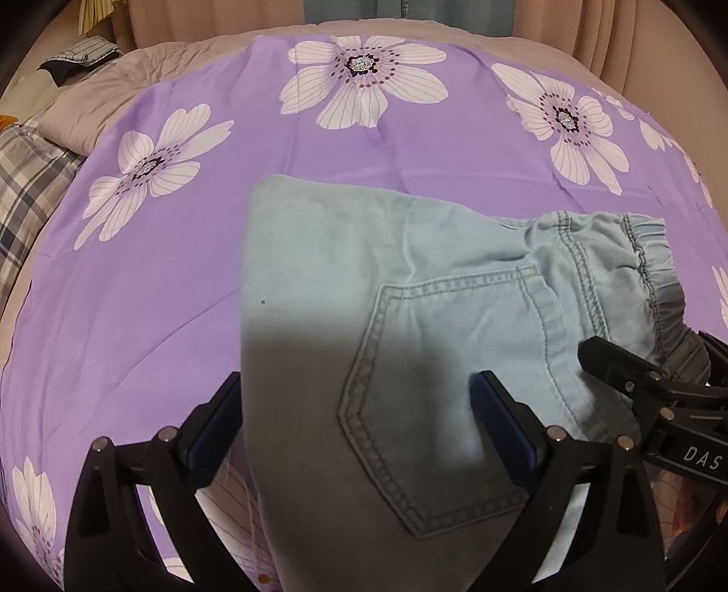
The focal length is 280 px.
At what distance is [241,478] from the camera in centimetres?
9.5

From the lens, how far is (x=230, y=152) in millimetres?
233

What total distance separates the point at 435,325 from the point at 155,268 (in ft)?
0.62

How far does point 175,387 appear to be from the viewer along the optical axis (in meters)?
0.12

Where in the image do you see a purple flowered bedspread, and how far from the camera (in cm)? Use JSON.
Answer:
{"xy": [159, 296], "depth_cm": 14.6}

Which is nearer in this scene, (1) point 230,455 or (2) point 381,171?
(1) point 230,455

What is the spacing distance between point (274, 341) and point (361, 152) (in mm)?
191

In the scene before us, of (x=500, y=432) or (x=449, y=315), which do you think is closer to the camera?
(x=500, y=432)

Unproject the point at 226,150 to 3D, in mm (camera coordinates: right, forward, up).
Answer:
(-145, 236, 154)

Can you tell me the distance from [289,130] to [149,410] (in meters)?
0.27

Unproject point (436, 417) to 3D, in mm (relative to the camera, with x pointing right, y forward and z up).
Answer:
(26, 93, -43)

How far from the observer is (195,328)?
13.5cm

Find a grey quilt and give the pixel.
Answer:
[100, 95]

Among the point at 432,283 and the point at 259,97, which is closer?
the point at 432,283

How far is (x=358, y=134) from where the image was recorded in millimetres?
231

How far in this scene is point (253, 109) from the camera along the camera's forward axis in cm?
26.7

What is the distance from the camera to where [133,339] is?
130mm

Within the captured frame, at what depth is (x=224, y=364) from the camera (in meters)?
0.12

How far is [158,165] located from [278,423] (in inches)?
13.59
